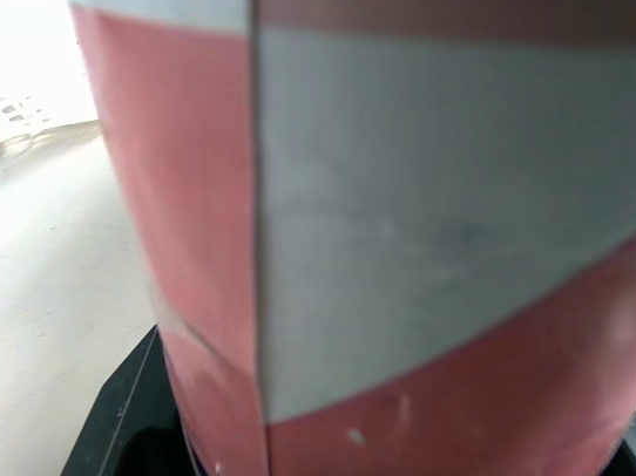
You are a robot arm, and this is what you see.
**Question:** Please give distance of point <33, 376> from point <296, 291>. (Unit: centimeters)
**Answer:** Approx. 8.4 cm.

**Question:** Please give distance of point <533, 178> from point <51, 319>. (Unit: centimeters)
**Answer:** Approx. 11.8 cm.

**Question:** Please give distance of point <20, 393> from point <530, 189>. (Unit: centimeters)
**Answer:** Approx. 11.0 cm.

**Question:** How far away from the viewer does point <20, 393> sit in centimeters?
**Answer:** Approx. 10.1 cm.

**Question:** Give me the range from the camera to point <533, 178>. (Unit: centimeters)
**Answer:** Approx. 5.2 cm.

